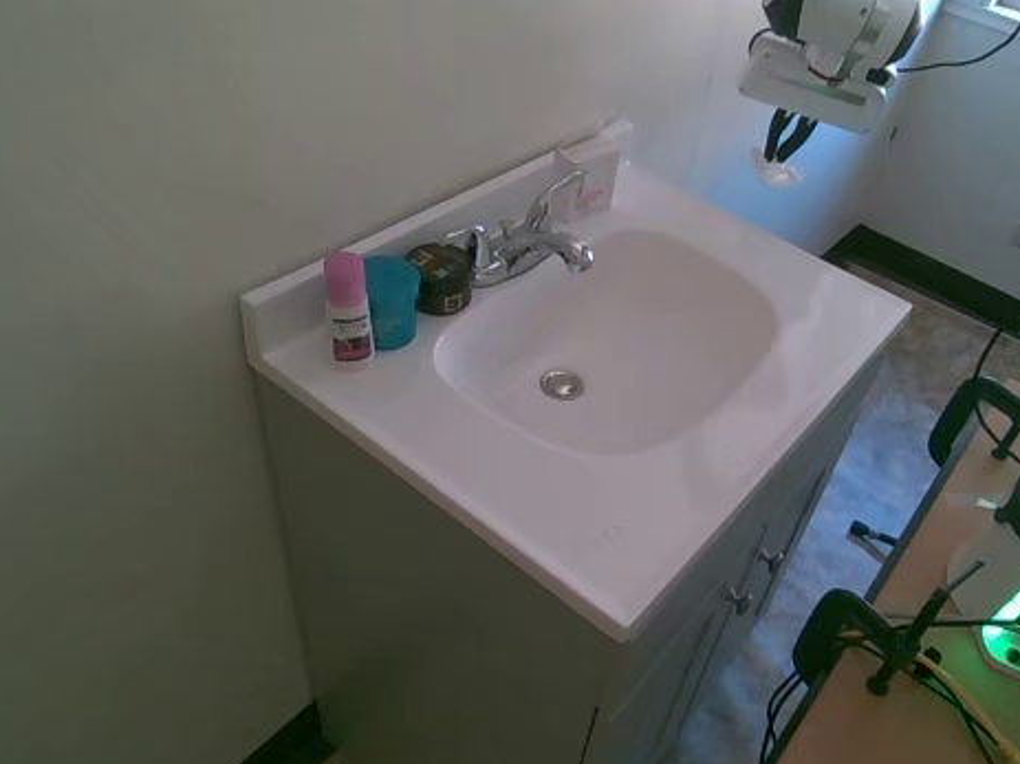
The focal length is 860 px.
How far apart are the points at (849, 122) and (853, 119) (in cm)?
0.6
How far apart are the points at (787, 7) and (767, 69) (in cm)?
18.3
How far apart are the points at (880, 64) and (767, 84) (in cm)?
18.0
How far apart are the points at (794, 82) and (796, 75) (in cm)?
0.9
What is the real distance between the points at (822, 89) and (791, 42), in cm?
16.8
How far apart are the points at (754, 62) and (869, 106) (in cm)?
16.8
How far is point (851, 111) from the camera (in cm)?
115.6
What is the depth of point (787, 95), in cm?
114.6
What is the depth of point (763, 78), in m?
1.130
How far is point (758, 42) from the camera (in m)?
1.109
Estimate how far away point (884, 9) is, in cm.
94.7
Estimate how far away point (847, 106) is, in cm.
115.2
